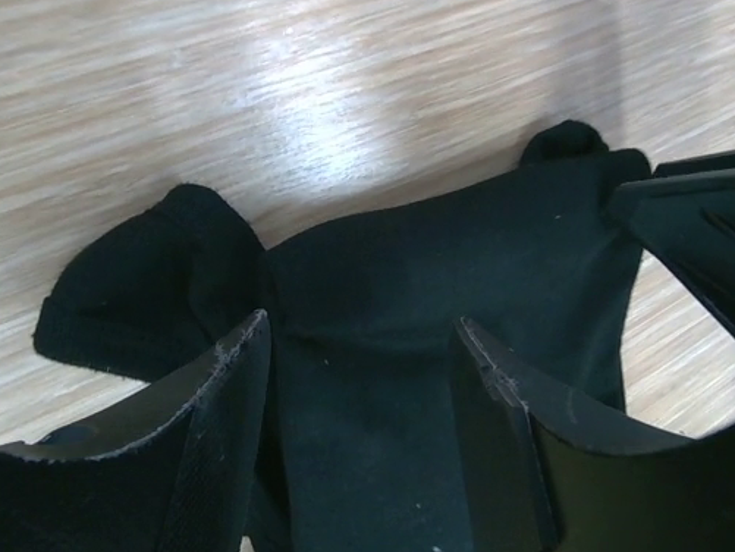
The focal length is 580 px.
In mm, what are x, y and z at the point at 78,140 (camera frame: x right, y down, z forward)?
(-82, -38, 161)

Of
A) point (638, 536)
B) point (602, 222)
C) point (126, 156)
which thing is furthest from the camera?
point (602, 222)

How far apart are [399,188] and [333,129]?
0.034m

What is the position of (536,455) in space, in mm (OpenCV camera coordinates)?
(21, 22, 72)

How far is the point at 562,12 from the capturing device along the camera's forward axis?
0.221 metres

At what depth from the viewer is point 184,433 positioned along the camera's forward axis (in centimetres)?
7.6

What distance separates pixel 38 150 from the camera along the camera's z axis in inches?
6.23

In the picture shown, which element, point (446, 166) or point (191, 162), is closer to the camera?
point (191, 162)

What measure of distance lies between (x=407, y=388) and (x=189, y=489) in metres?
0.121

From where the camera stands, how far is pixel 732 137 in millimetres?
290

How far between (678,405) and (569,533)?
323 millimetres

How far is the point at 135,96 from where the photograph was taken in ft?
0.540

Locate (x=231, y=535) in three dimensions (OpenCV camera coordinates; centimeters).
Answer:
(-2.4, 4.5, 10.3)

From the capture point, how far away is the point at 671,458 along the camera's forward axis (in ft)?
0.146

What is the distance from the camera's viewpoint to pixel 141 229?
0.167m

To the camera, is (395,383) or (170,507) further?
(395,383)

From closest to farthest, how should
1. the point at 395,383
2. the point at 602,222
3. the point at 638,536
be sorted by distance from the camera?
the point at 638,536 < the point at 395,383 < the point at 602,222

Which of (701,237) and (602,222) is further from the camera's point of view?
(602,222)

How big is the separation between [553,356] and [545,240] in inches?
2.11

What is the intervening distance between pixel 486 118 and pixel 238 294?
116 millimetres

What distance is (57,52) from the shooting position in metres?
0.153

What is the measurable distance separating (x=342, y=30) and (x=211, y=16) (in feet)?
0.138

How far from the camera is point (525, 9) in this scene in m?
0.214
